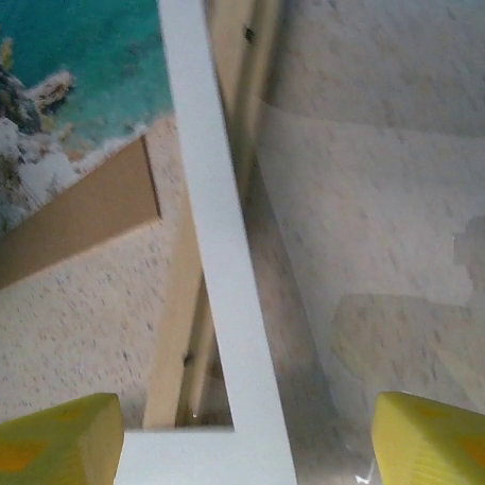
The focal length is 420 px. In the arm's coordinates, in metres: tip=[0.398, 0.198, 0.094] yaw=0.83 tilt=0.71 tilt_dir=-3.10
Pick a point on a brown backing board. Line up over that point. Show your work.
Brown backing board: at (113, 202)
Spot straight below the gripper: (354, 349)
Gap right in the picture: about -0.135 m
Gap up in the picture: about 0.070 m
Picture right, in the arm's axes = (cos(yaw), sin(yaw)) = (cos(0.83), sin(0.83)) = (0.675, 0.738)
Picture up, in the arm's axes = (-sin(yaw), cos(yaw)) = (-0.738, 0.675)
Move = gap right * picture right + gap up * picture up = -0.135 * (0.675, 0.738) + 0.070 * (-0.738, 0.675) = (-0.143, -0.052) m
Goal = tip + move = (0.398, 0.198) + (-0.143, -0.052) = (0.255, 0.146) m
Length of the move = sqrt((-0.143)^2 + (-0.052)^2) = 0.152 m
Already lined up (within 0.02 m)? 0.152 >= 0.02, so no
